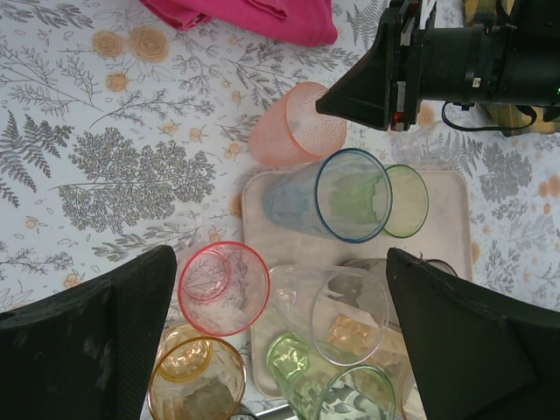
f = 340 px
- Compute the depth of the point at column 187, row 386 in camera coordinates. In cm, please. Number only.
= 36.1
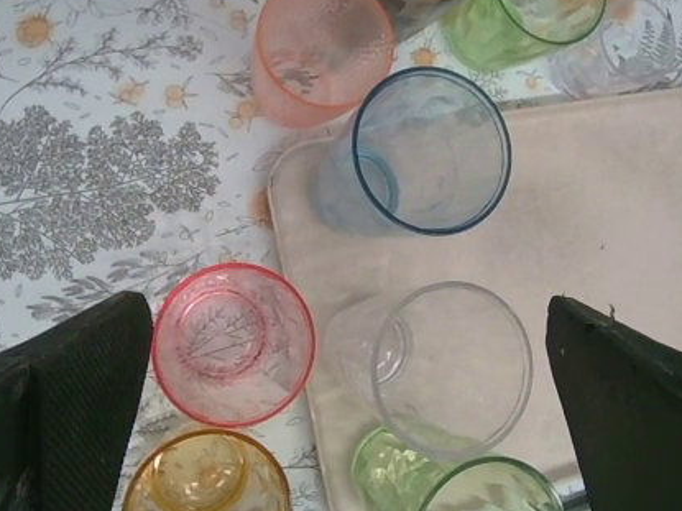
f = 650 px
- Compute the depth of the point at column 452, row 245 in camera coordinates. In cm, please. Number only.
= 46.2
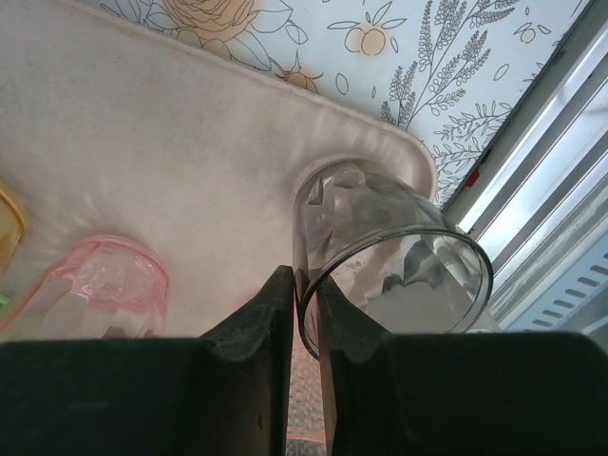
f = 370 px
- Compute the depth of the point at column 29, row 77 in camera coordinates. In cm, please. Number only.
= 15.9
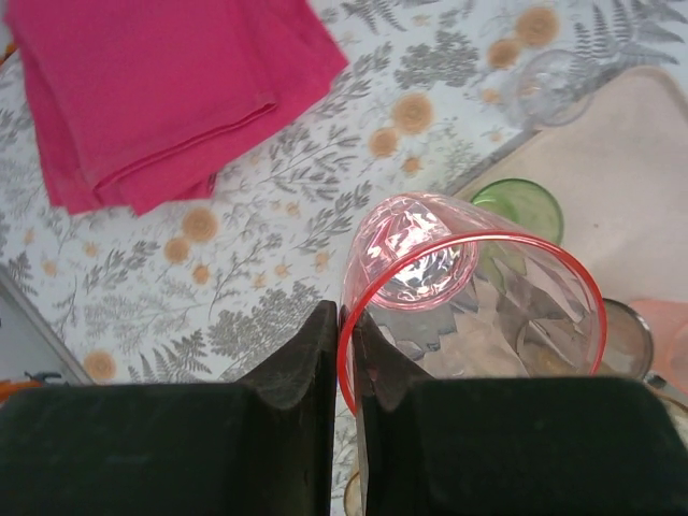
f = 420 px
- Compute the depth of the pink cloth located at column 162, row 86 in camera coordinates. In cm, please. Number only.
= 41.4
